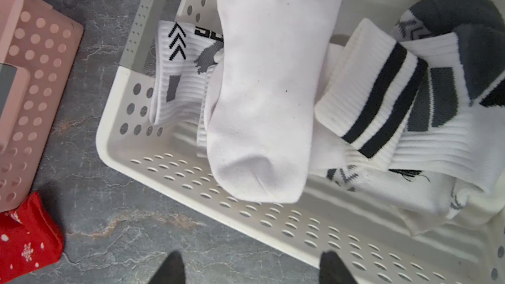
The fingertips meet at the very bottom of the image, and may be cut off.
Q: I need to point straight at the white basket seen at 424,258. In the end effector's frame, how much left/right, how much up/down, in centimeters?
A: 12.8 centimeters right, then 11.3 centimeters down
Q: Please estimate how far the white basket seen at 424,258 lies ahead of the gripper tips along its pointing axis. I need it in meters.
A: 0.092 meters
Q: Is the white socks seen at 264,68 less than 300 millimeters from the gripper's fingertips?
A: yep
